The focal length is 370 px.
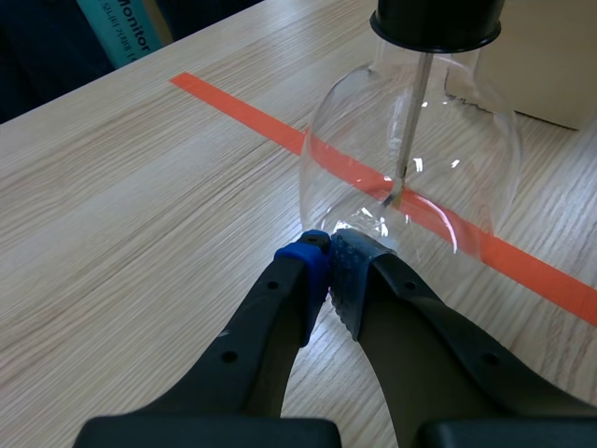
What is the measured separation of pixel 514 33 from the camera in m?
0.234

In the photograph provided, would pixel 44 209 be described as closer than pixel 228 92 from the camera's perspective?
Yes

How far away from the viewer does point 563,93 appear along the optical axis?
240 mm

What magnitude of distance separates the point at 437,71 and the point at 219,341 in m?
0.100

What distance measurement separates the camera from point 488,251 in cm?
19.5

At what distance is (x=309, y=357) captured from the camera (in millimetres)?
169

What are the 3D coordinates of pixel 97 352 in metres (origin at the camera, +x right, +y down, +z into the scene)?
(-0.101, 0.060, 0.179)

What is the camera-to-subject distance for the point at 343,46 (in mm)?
348

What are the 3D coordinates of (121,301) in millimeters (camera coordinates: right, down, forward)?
(-97, 37, 196)

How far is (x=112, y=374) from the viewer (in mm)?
172

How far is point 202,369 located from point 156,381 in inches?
4.84

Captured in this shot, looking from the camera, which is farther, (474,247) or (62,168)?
(62,168)

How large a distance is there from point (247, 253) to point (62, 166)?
0.563ft

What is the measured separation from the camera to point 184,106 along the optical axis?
30.7cm

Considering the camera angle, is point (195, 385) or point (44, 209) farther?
point (44, 209)

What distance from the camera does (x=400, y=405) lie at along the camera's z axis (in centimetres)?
9.0

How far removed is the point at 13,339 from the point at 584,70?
36.1 cm

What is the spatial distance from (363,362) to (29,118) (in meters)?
0.343

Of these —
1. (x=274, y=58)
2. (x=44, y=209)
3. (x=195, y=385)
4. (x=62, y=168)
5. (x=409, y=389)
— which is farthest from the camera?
(x=274, y=58)

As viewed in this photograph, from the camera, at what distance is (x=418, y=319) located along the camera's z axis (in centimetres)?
8.0

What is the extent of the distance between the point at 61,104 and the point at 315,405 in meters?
0.338

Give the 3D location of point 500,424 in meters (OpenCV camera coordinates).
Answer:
(0.025, 0.024, 0.046)

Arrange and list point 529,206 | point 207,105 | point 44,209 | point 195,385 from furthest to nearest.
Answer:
point 207,105
point 44,209
point 529,206
point 195,385
